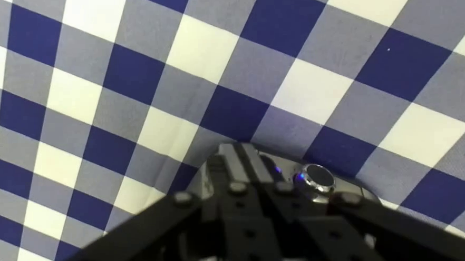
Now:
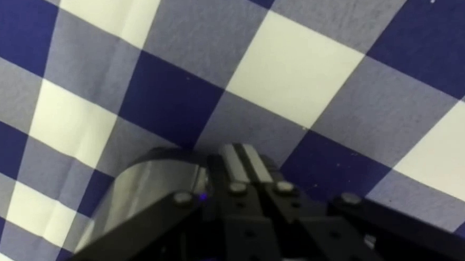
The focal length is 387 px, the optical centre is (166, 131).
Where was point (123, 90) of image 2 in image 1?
[203, 109]
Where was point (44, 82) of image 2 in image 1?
[151, 108]
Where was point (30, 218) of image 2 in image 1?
[132, 202]
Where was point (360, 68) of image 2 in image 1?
[351, 87]
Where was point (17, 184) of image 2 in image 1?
[124, 178]
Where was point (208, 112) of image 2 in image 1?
[259, 119]
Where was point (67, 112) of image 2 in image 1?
[165, 126]
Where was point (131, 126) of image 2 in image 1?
[207, 131]
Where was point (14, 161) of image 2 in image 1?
[124, 162]
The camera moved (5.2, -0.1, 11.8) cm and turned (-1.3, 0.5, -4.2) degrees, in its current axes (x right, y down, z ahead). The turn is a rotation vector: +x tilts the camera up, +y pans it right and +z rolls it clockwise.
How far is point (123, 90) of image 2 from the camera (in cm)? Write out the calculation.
Same point in image 1: (203, 109)
Lens distortion: small
Corrected for the turn = (203, 109) rotated by (1.3, -0.5, 4.2) degrees = (201, 103)
Disparity in x = 201 - 123 = 78 px
Pixels from centre = 201 - 166 = 35 px
Depth = (focal length * move right - pixels from centre * move ahead) / disparity = (387 * 5.2 - 35 * 11.8) / 78 = (2012.4 - 413) / 78 = 1599.4 / 78 = 20.5 cm
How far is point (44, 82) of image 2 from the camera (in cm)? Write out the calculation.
Same point in image 1: (151, 108)
Lens distortion: small
Corrected for the turn = (151, 108) rotated by (1.3, -0.5, 4.2) degrees = (150, 98)
Disparity in x = 150 - 44 = 106 px
Pixels from centre = 150 - 166 = -16 px
Depth = (focal length * move right - pixels from centre * move ahead) / disparity = (387 * 5.2 - (-16) * 11.8) / 106 = (2012.4 - (-188.8)) / 106 = 2201.2 / 106 = 20.8 cm
